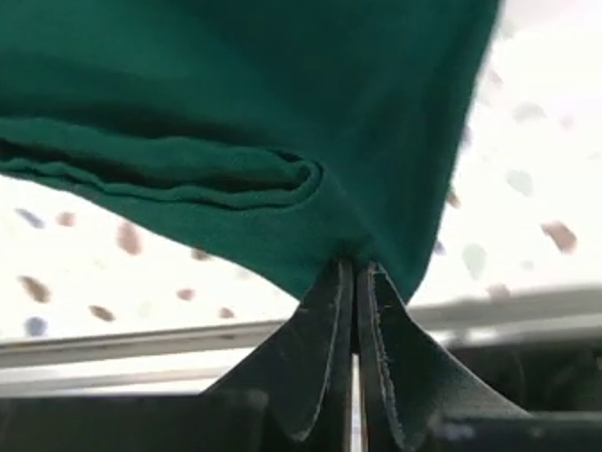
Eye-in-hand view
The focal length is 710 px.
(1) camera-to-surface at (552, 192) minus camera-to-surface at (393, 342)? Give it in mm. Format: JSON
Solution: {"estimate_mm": 227}
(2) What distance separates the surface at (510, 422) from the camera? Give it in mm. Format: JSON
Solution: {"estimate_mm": 34}
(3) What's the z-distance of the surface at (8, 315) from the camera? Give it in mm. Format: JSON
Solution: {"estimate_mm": 411}
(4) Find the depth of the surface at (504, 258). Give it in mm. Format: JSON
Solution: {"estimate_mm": 344}
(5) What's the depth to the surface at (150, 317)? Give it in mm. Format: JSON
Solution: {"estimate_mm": 395}
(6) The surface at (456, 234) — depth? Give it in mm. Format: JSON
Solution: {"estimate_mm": 342}
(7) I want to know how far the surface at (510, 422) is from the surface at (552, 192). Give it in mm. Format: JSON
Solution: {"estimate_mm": 312}
